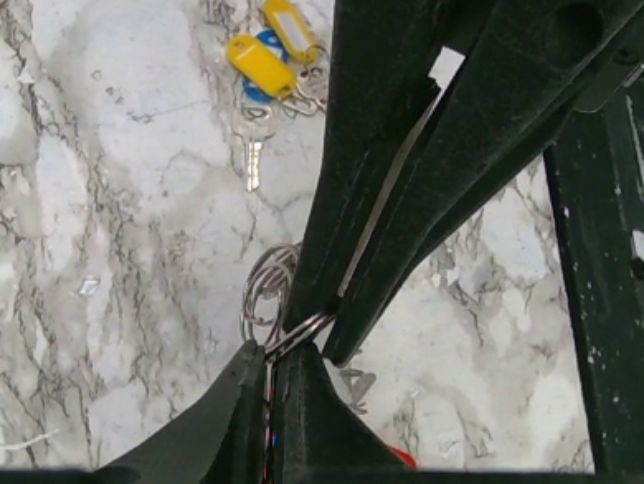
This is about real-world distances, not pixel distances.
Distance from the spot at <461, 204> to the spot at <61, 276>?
24.6 centimeters.
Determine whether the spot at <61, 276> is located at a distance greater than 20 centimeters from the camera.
Yes.
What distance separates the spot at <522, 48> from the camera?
9.5 centimeters.
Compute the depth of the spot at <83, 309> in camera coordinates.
32.3 centimeters.
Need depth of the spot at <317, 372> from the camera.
11.9 centimeters.
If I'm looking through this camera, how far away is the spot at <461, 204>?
14.3 centimeters.
